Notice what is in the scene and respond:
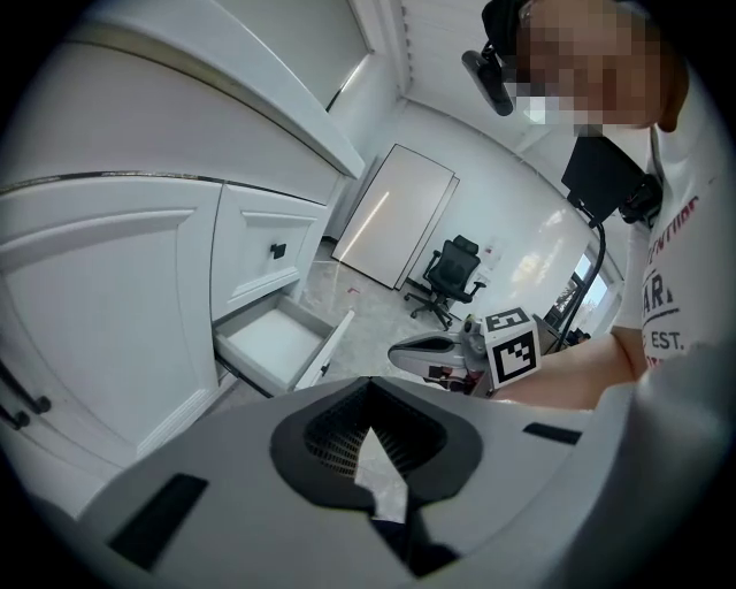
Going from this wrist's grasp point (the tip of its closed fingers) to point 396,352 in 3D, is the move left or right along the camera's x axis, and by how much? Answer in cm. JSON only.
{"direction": "right", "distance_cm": 3.0}

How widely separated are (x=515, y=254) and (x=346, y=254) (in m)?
2.614

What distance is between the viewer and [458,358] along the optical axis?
0.198 meters

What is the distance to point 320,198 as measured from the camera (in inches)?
15.39

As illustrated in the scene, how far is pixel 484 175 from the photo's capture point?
205.7cm

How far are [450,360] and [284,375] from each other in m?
0.379

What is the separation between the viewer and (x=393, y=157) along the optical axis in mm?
2010

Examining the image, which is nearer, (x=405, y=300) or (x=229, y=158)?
(x=229, y=158)

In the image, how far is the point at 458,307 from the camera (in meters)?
2.506

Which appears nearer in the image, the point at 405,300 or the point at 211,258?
the point at 211,258

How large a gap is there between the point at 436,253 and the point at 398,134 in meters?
2.156

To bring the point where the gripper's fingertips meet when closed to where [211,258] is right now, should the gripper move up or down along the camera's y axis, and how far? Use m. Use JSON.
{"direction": "up", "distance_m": 0.104}

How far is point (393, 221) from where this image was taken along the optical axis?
2125mm

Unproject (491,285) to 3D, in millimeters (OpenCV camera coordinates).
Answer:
(1966, -124, 2448)

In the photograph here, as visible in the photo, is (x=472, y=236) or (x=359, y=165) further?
(x=472, y=236)

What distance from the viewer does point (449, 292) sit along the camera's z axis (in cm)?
167.7

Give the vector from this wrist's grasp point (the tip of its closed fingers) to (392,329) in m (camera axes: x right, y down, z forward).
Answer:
(0.190, 0.247, 1.309)

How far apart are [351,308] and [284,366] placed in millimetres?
1004

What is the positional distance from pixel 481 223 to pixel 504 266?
0.769 m

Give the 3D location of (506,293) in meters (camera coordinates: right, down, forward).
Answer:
(2.274, 0.006, 2.434)

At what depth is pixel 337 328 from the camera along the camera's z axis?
1.410 ft

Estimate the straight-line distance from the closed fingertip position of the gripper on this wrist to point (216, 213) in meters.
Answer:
0.261

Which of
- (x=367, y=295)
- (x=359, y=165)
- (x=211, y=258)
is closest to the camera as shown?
(x=211, y=258)

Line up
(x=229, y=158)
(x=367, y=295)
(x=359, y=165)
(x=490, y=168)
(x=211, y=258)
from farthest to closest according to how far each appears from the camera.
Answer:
(x=490, y=168) → (x=367, y=295) → (x=359, y=165) → (x=211, y=258) → (x=229, y=158)

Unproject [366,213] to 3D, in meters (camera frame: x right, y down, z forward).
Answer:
(-0.034, -1.042, 2.133)

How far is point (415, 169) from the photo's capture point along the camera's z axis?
6.599ft

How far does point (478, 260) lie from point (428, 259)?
72.6cm
